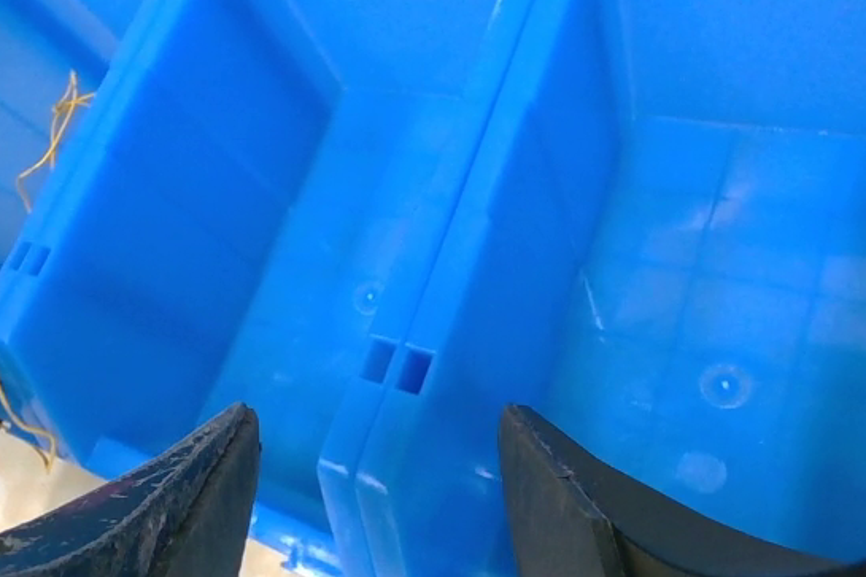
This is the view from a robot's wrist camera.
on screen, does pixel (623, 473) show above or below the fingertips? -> In the photo, pixel (623, 473) is below the fingertips.
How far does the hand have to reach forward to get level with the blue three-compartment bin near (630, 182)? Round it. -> Still 15 centimetres.
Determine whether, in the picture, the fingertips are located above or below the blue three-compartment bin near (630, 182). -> In the picture, the fingertips are below the blue three-compartment bin near (630, 182).
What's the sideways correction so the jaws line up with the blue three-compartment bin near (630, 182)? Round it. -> Maybe 10 centimetres right.
